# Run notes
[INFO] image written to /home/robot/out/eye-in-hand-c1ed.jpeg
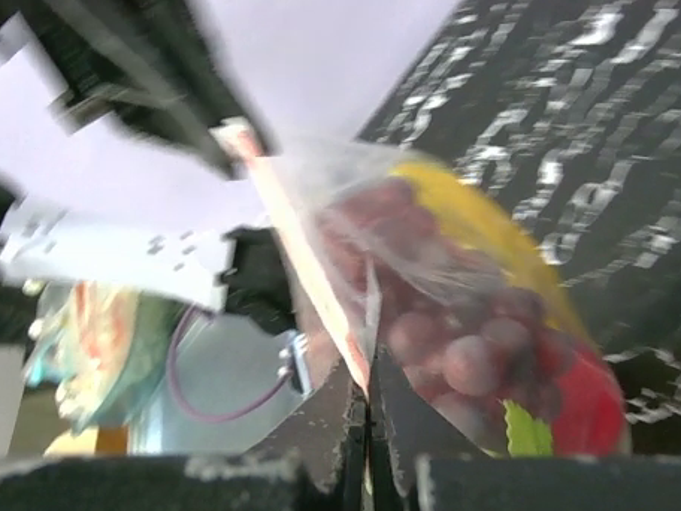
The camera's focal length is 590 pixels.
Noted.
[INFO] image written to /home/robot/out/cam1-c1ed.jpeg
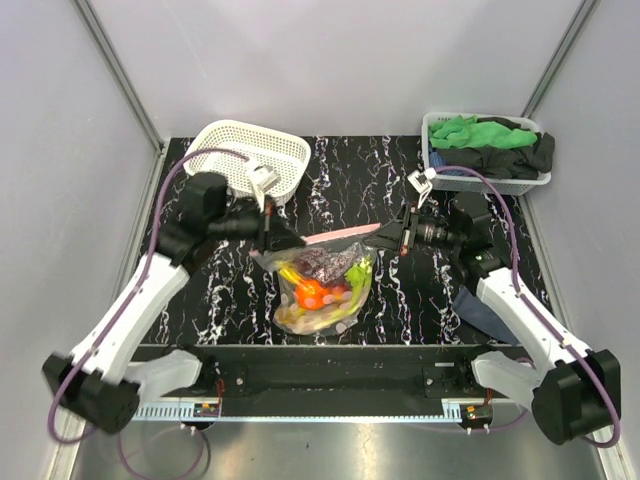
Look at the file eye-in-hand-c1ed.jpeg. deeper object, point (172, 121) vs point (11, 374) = Point (11, 374).
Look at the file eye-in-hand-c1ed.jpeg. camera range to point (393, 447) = 78 mm.
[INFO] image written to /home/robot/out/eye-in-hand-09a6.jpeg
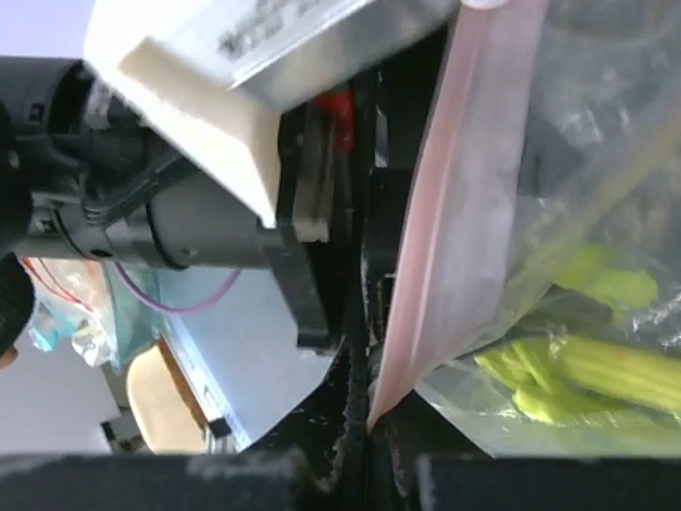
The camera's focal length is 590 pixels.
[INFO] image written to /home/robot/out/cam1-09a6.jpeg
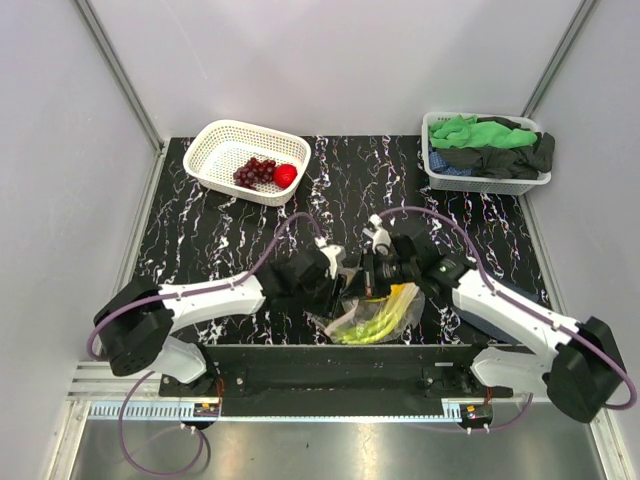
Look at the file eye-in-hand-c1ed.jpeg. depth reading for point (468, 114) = 608 mm.
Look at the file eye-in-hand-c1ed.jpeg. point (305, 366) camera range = 653 mm.
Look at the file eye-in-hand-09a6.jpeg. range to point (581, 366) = 232 mm.
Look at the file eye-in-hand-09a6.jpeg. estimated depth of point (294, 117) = 126 mm.
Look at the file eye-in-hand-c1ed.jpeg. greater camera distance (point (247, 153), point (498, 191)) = Point (498, 191).
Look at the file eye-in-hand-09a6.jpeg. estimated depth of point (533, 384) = 241 mm.
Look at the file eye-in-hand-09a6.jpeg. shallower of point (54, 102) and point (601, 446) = Point (54, 102).
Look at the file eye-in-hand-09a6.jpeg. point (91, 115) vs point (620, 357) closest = Point (91, 115).
